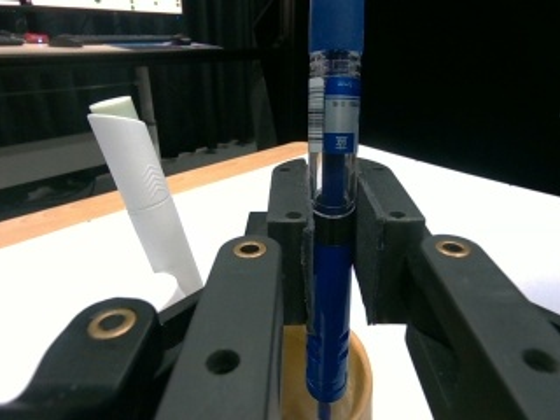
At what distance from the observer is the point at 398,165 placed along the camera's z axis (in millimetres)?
512

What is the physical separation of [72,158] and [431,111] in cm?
143.5

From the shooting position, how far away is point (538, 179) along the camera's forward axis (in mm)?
761

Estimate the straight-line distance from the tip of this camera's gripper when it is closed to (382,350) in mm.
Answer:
153

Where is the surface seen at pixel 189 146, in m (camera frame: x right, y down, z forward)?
(-0.568, -0.405, 2.448)

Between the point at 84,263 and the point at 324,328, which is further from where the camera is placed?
the point at 84,263

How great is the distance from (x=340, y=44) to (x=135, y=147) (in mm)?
61

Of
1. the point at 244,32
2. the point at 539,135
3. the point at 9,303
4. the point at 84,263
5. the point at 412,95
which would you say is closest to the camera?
the point at 9,303

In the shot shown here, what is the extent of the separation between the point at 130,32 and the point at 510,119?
178.3 centimetres

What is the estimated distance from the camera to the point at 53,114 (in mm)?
1829

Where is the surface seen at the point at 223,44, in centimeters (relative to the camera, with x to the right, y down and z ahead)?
(-34.1, -100.2, 232.1)

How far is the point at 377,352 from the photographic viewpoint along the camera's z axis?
22.1 cm

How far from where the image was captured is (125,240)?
334 mm

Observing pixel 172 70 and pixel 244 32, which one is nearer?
pixel 172 70

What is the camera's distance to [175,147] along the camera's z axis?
238.9 cm

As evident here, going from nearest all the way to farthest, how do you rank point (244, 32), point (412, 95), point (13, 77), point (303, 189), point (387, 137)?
point (303, 189) → point (412, 95) → point (387, 137) → point (13, 77) → point (244, 32)

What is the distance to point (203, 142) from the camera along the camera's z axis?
8.230ft

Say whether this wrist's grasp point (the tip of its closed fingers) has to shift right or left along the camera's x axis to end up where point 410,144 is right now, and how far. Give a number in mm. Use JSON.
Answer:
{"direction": "right", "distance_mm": 339}

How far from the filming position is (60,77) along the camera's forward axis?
1795 millimetres

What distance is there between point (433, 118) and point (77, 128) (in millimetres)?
1710

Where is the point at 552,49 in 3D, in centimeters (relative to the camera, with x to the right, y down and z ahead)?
(52.1, -30.7, 69.4)

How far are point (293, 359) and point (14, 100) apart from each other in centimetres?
201.4

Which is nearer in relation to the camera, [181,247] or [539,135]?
[181,247]

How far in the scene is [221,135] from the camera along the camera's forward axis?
2580 mm

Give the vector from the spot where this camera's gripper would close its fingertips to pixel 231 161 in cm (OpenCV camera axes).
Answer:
(-8.1, -6.7, 46.0)

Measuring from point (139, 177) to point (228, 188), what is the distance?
0.332 meters

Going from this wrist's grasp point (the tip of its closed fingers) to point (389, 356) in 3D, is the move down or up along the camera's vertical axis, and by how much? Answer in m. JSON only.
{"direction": "down", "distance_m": 0.090}
